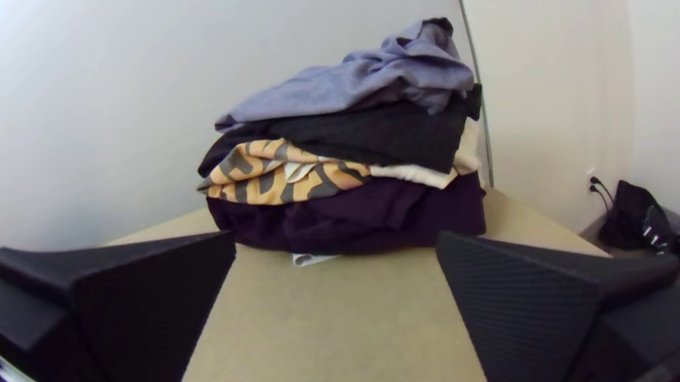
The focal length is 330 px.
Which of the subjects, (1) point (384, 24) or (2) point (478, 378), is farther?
(1) point (384, 24)

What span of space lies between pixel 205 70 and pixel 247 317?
49.2cm

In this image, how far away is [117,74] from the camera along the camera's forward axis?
1.707ft

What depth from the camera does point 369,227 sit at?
28.9cm

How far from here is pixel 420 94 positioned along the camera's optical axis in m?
0.268

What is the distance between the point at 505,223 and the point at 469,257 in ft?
0.784

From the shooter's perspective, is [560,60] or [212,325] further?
[560,60]

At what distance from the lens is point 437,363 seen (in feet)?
0.622

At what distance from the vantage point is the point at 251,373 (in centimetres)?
21.8

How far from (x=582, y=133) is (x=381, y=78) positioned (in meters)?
1.036

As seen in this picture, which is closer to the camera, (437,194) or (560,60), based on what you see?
(437,194)

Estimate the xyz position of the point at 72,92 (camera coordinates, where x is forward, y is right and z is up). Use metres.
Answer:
(0.500, -0.580, 0.195)

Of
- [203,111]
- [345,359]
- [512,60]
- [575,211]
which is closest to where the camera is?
[345,359]

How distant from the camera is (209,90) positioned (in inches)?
23.11

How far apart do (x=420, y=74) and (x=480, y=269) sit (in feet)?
0.700

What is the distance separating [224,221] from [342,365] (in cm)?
23.4

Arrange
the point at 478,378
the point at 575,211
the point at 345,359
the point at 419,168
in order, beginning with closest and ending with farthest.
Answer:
the point at 478,378
the point at 345,359
the point at 419,168
the point at 575,211

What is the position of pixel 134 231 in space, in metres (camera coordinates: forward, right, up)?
(0.641, -0.474, -0.105)

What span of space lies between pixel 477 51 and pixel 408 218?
607 millimetres

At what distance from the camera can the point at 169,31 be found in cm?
52.1

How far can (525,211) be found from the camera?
0.294 m

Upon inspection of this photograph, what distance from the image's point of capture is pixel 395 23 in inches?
24.70

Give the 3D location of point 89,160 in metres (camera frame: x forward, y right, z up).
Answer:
(0.562, -0.555, 0.052)
